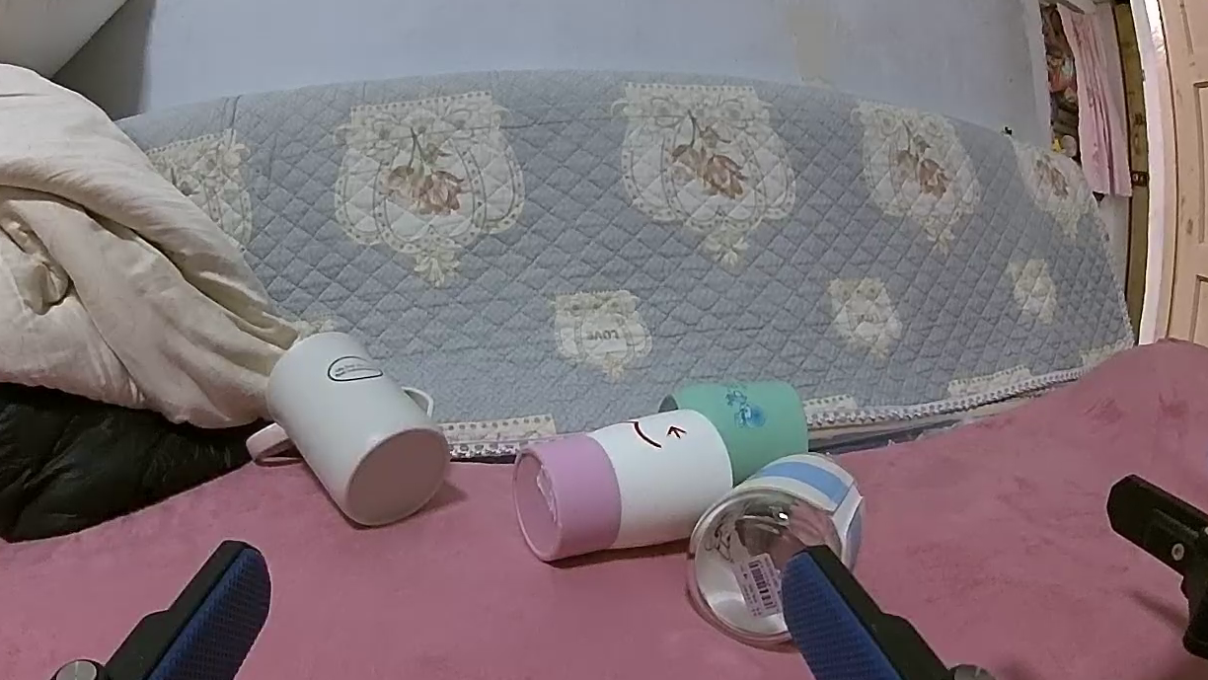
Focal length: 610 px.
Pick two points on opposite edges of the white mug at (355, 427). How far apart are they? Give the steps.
Physical size ≈ 7.5 cm
Edges: (320, 484), (388, 377)
Apparent size = √((388 - 320)² + (484 - 377)²) = 127 px
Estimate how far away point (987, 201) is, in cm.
57.8
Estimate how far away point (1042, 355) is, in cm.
54.0
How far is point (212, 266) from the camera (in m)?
0.42
